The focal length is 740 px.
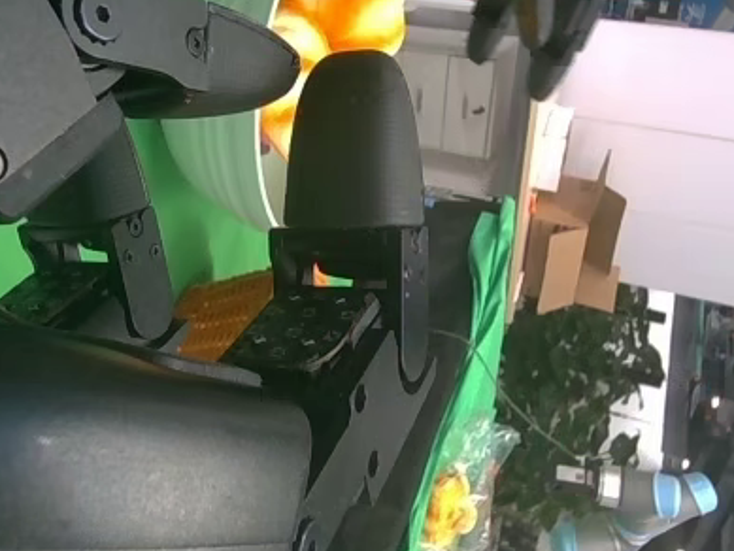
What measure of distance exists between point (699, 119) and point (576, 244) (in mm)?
545

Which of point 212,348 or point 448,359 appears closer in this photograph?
point 212,348

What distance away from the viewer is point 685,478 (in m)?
1.318

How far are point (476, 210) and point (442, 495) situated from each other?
551 mm

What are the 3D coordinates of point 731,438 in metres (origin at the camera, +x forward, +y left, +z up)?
(5.462, -2.616, -1.171)

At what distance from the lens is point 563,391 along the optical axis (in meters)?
4.565

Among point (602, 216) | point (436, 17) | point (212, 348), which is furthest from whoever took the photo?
point (602, 216)

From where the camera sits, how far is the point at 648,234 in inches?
104.69

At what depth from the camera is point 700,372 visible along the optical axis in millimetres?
5444

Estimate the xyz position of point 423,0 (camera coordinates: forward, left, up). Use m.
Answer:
(2.108, -0.164, 0.800)

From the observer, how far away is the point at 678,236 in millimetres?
2640

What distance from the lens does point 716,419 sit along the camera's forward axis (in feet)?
17.974

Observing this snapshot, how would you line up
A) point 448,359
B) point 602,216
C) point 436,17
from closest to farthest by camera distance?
point 448,359
point 436,17
point 602,216

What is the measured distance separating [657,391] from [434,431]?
13.382ft

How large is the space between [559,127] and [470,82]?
315 mm

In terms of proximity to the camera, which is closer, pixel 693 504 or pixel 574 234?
pixel 693 504

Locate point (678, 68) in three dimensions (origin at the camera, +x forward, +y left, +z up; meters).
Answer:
(2.258, -0.951, 0.634)

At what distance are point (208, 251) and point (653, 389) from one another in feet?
15.387

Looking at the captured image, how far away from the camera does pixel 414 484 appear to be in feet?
3.559

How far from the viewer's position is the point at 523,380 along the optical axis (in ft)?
15.031

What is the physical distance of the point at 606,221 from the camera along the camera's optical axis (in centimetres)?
245.6

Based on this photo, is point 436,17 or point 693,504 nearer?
point 693,504

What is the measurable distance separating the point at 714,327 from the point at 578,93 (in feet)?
11.855
